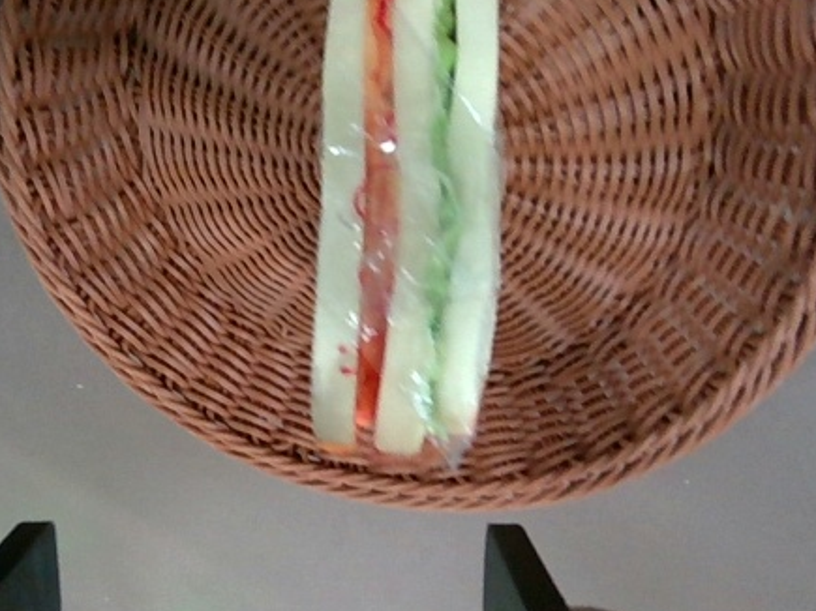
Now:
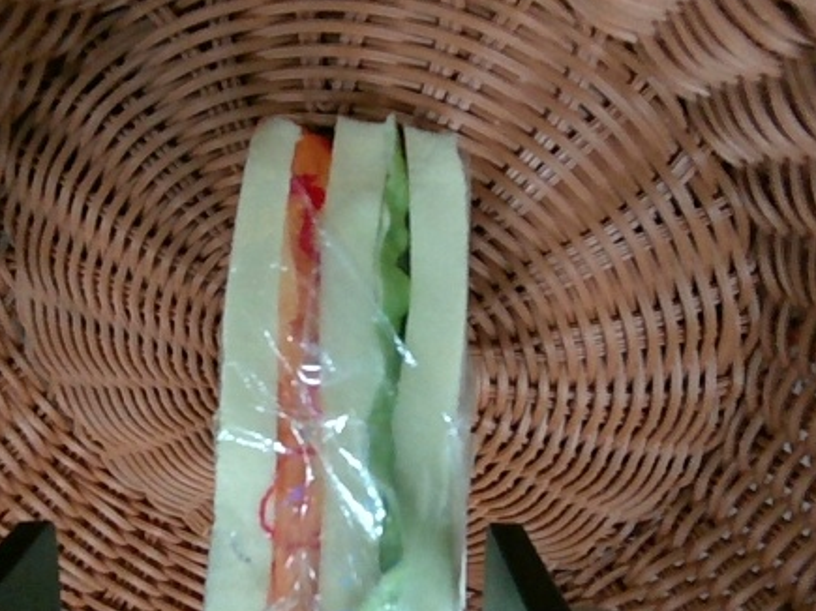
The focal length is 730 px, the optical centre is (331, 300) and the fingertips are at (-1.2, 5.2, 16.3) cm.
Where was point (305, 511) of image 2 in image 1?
[385, 206]
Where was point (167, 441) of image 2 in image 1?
[256, 247]
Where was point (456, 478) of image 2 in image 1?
[492, 176]
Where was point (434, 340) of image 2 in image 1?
[476, 80]
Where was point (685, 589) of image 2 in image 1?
[671, 333]
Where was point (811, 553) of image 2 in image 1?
[759, 275]
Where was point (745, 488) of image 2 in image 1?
[715, 240]
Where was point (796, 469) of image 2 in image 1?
[750, 211]
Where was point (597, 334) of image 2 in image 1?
[597, 113]
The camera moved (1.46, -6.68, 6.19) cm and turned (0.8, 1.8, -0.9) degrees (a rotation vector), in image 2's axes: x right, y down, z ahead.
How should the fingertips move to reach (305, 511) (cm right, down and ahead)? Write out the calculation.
Same point in image 1: (385, 206)
Lens distortion: small
Without the rotation = (385, 206) rotated by (-0.8, -1.8, 0.9) degrees = (363, 217)
Shift in y = 217 - 511 = -294 px
Pixels from centre = 217 - 300 = -83 px
Depth = (focal length · move down - pixels from centre · move ahead) / shift = (730 · (-6.68) - (-83) · 6.19) / (-294) = (-4876.4 - (-513.77)) / (-294) = -4362.63 / (-294) = 14.8 cm
Right of the camera = (x - centre x) · depth / focal length = (305 - 331) · 14.8 / 730 = -0.5 cm
Down from the camera = (y - centre y) · depth / focal length = (511 - 300) · 14.8 / 730 = 4.3 cm
From the fingertips = (right, down, depth) - fingertips = (-0.5, 4.3, 14.8) - (-1.2, 5.2, 16.3) = (0.7, -0.9, -1.5) cm
Between the fingers? maybe
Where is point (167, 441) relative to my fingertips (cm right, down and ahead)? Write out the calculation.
Same point in image 1: (256, 247)
Lens distortion: small
Without the rotation = (256, 247) rotated by (-0.8, -1.8, 0.9) degrees = (234, 256)
Shift in y = 256 - 441 = -185 px
Pixels from centre = 256 - 300 = -44 px
Depth = (focal length · move down - pixels from centre · move ahead) / shift = (730 · (-6.68) - (-44) · 6.19) / (-185) = (-4876.4 - (-272.36)) / (-185) = -4604.04 / (-185) = 24.9 cm
Right of the camera = (x - centre x) · depth / focal length = (167 - 331) · 24.9 / 730 = -5.6 cm
Down from the camera = (y - centre y) · depth / focal length = (441 - 300) · 24.9 / 730 = 4.8 cm
From the fingertips = (right, down, depth) - fingertips = (-5.6, 4.8, 24.9) - (-1.2, 5.2, 16.3) = (-4.4, -0.4, 8.6) cm
Between the fingers? no
